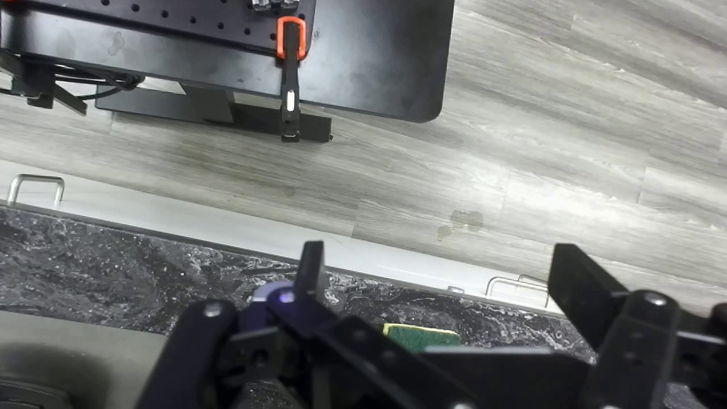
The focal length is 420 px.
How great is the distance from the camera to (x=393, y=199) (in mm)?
1345

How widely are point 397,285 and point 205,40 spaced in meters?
0.319

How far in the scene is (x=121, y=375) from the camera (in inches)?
19.14

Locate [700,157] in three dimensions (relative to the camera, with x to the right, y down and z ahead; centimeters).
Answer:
(136.5, -20.0, 169.2)

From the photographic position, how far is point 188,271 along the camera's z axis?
0.383 meters

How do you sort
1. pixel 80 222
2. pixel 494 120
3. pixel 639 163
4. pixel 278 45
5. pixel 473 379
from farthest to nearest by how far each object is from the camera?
1. pixel 639 163
2. pixel 494 120
3. pixel 278 45
4. pixel 80 222
5. pixel 473 379

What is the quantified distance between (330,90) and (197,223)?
0.732 metres

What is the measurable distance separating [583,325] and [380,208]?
1.197 meters

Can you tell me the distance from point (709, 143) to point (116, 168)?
2173 mm

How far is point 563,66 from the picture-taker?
1.488 metres

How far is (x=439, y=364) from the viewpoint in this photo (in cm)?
8.5

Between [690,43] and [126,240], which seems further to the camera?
[690,43]

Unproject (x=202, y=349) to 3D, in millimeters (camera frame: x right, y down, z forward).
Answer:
(-36, 32, 92)

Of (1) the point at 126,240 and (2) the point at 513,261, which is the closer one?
(1) the point at 126,240

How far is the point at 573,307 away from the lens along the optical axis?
14.5cm

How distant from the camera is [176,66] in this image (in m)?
0.423

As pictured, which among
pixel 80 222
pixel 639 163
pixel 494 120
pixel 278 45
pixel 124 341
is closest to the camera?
pixel 80 222

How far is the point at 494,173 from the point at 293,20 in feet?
3.730

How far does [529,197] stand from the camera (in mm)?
1476

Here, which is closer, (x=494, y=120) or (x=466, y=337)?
(x=466, y=337)

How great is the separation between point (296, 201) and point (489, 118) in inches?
27.79

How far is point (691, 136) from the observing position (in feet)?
5.494

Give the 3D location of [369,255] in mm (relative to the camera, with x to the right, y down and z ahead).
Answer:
(18, 142, 1208)
